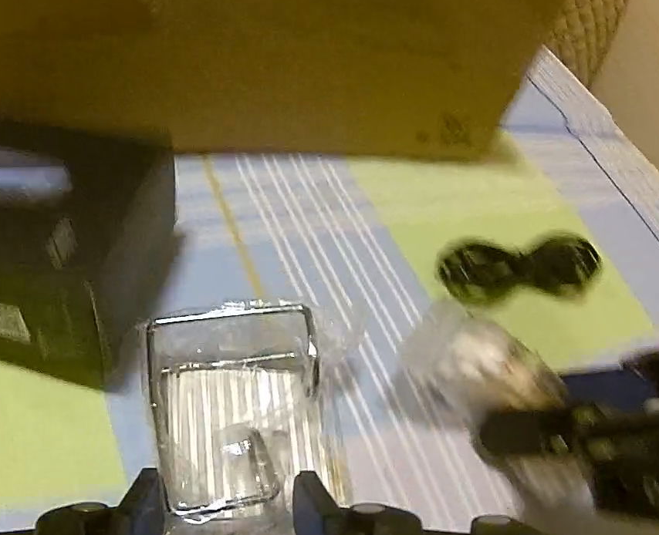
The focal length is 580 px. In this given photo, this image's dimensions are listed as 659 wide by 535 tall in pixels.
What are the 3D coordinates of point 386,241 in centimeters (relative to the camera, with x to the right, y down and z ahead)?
(2.7, -1.3, 27.8)

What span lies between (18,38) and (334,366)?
7.12 inches

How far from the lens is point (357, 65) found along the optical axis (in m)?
0.26

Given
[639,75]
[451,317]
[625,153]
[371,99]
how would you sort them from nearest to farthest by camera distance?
[451,317] → [371,99] → [625,153] → [639,75]

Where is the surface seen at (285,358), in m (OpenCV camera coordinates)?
(-0.014, 0.029, 0.185)

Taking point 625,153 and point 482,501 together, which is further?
point 625,153

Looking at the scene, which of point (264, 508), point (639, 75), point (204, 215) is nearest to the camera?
point (264, 508)

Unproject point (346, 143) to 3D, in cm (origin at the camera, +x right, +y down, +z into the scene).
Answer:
(1.0, -6.5, 29.9)

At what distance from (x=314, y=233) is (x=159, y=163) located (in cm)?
9.0

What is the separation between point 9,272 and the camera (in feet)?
0.50

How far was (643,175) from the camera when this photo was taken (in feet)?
1.41

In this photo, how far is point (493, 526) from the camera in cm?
9.2

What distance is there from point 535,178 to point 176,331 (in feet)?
0.88

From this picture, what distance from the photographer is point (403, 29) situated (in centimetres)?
24.5

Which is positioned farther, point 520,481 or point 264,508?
point 520,481

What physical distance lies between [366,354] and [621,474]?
0.12 m

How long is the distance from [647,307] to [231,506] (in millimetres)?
282

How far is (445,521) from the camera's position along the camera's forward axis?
0.19 meters

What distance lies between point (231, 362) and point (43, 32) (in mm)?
147

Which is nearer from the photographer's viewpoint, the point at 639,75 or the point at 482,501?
the point at 482,501

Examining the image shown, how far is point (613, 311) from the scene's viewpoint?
30.3cm

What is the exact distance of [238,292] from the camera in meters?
0.23

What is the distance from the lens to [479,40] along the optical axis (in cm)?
26.1
